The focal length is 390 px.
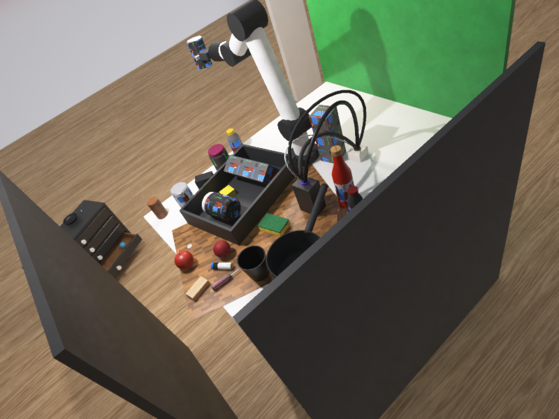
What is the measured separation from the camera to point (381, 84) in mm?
1561

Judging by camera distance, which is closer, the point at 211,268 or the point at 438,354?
the point at 211,268

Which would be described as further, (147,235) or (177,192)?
(147,235)

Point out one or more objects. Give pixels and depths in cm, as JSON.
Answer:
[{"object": "jar", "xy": [221, 207], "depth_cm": 130.2}, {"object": "screwdriver", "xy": [222, 281], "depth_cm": 117.2}, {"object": "cylinder", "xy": [157, 207], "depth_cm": 144.6}]

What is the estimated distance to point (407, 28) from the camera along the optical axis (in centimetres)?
130.4

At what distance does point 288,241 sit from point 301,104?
0.85m

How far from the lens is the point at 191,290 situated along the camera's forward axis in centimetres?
118.0

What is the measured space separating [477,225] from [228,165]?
0.91 meters

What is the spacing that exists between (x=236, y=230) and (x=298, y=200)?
22.5cm

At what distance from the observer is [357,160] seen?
1.38 metres

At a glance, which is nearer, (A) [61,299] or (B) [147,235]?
(A) [61,299]

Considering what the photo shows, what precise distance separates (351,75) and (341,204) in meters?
0.72

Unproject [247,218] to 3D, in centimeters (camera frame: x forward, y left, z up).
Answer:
(127.0, 10.5, -2.9)

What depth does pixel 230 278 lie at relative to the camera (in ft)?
3.88

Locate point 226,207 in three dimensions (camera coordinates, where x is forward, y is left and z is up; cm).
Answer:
(129.7, 18.0, 0.8)

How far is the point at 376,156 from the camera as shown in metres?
1.38

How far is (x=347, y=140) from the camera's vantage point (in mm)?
1337

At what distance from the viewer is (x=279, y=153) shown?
1428mm
